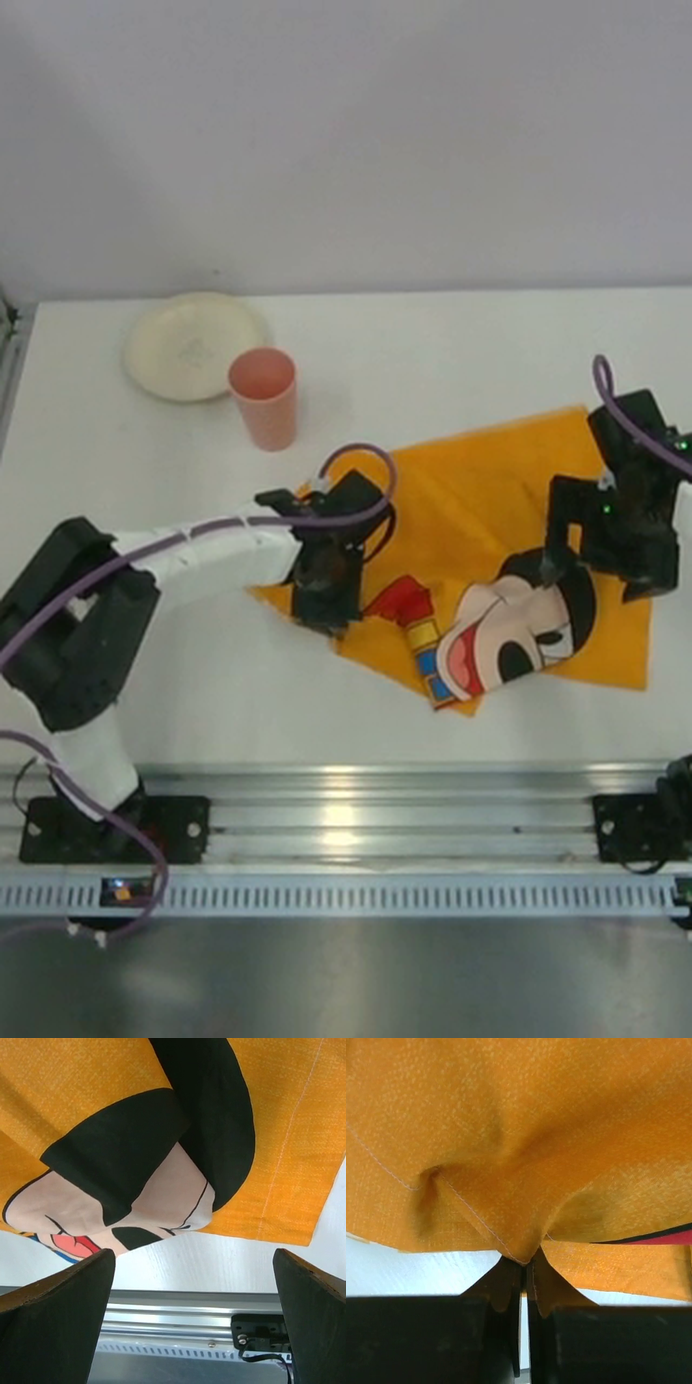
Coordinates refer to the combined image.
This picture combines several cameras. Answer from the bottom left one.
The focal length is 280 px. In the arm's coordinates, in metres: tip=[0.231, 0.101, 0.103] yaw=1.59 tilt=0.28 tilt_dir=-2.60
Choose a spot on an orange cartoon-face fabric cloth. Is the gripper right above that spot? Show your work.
Orange cartoon-face fabric cloth: pixel (78, 1088)
Spot straight below the gripper: (208, 1181)
Gap right in the image ≈ -0.060 m
Gap up in the image ≈ 0.073 m
Image right, in the arm's axes = (cos(yaw), sin(yaw)) = (cos(1.59), sin(1.59)) = (-0.019, 1.000)
Image up, in the arm's axes = (-sin(yaw), cos(yaw)) = (-1.000, -0.019)
Move = gap right × image right + gap up × image up = -0.060 × (-0.019, 1.000) + 0.073 × (-1.000, -0.019) = (-0.072, -0.061) m
Goal = tip + move = (0.231, 0.101) + (-0.072, -0.061) = (0.159, 0.040) m
Length of the move = √((-0.072)² + (-0.061)²) = 0.094 m
Lined up (within 0.02 m)? 0.094 ≥ 0.02, so no
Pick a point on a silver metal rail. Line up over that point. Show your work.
Silver metal rail: pixel (179, 1315)
Spot straight below the gripper: (208, 1181)
Gap right in the image ≈ -0.033 m
Gap up in the image ≈ -0.212 m
Image right, in the arm's axes = (cos(yaw), sin(yaw)) = (cos(1.59), sin(1.59)) = (-0.019, 1.000)
Image up, in the arm's axes = (-sin(yaw), cos(yaw)) = (-1.000, -0.019)
Move = gap right × image right + gap up × image up = -0.033 × (-0.019, 1.000) + (-0.212) × (-1.000, -0.019) = (0.213, -0.029) m
Goal = tip + move = (0.231, 0.101) + (0.213, -0.029) = (0.444, 0.072) m
Length of the move = √(0.213² + (-0.029)²) = 0.215 m
Lined up to begin with (within 0.02 m)? 0.215 ≥ 0.02, so no
